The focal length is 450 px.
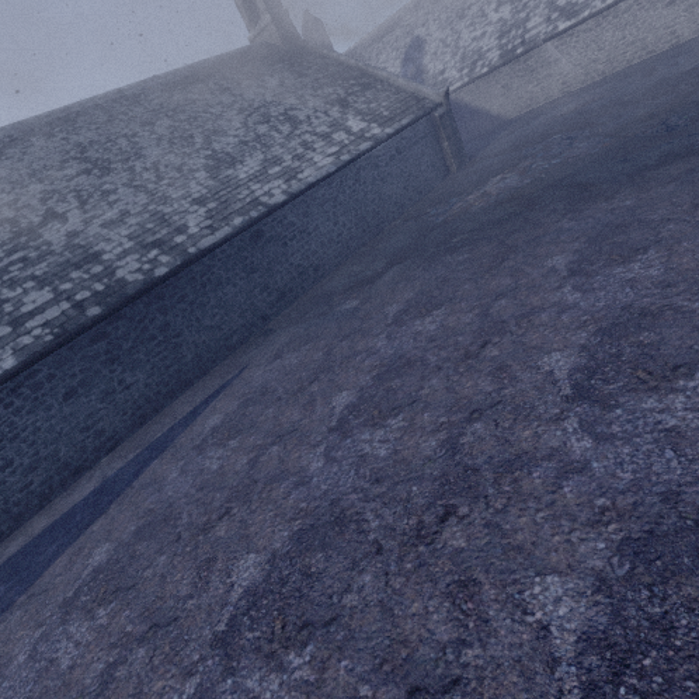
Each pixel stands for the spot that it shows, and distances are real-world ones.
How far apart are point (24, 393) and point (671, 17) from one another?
1167 inches

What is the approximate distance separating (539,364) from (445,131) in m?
17.7

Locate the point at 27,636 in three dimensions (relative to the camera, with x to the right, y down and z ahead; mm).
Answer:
(-4557, 4063, 5753)

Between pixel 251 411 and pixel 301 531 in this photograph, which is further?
pixel 251 411

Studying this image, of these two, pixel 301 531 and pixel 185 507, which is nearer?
pixel 301 531

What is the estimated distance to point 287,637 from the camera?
4119mm

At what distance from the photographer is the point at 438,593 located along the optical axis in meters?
3.92

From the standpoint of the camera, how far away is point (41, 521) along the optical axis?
29.1 feet

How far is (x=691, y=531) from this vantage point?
356 cm

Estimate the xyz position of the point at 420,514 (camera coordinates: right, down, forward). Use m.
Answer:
(0.74, 1.77, 4.78)

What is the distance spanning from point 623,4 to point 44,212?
2663 centimetres

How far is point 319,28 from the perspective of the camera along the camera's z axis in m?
38.3

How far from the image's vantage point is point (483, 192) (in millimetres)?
15678

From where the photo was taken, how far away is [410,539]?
4546 mm

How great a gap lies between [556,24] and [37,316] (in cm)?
2787

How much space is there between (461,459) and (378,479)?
3.39 feet

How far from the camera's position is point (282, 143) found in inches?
655

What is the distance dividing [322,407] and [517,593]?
4.61 metres

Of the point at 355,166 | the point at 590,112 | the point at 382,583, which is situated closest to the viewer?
the point at 382,583

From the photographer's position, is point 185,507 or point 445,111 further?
point 445,111

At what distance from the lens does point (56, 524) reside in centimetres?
841

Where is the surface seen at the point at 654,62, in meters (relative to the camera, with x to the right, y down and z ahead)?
(13.14, -12.39, 21.56)

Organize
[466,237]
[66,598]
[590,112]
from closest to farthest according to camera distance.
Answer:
[66,598] < [466,237] < [590,112]
